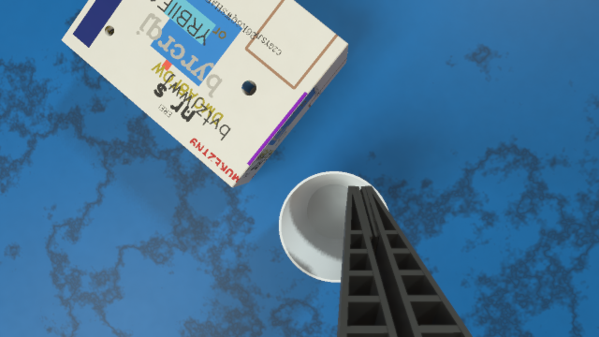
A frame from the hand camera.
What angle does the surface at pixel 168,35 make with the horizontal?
0°

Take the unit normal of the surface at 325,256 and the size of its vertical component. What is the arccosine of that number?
77°

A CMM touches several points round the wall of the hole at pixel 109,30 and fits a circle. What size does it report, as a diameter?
5 millimeters

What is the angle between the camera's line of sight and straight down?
7°

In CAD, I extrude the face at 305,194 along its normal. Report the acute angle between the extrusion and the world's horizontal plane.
16°

